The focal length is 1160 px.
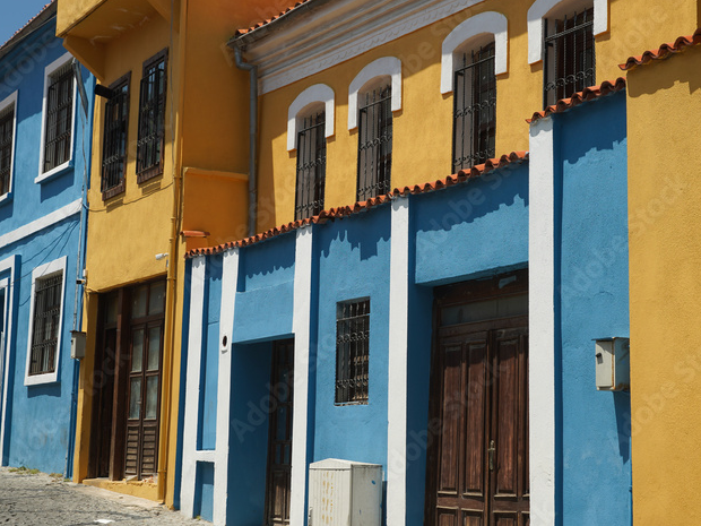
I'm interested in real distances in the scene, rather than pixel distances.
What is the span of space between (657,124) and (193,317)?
7832 mm

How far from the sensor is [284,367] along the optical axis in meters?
13.2

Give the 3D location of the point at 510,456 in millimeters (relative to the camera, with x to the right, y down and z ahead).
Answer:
(1262, 1524, 9207)

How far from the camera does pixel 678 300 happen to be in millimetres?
7181

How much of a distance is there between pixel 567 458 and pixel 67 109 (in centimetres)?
1242

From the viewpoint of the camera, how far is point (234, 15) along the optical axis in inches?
608

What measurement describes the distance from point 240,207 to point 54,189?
4.77m

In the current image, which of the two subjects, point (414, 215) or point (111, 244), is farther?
point (111, 244)

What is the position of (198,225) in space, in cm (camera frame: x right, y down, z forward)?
(-193, -47, 1470)

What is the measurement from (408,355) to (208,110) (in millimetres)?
6042

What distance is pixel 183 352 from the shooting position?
563 inches

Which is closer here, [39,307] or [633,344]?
[633,344]

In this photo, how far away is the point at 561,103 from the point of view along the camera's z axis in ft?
27.5

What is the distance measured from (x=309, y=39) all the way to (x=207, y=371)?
424 centimetres

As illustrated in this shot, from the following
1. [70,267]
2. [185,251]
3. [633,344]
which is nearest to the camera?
[633,344]

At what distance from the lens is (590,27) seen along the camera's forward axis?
10.6 meters

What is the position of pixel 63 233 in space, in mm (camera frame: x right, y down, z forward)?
(-4446, -457, 17999)

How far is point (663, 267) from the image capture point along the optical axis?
7335 mm

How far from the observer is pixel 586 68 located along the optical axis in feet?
34.7

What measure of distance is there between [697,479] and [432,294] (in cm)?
381

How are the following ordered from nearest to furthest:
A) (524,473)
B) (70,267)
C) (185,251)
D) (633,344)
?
1. (633,344)
2. (524,473)
3. (185,251)
4. (70,267)

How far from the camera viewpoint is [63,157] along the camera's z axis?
18414mm

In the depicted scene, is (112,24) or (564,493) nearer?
(564,493)
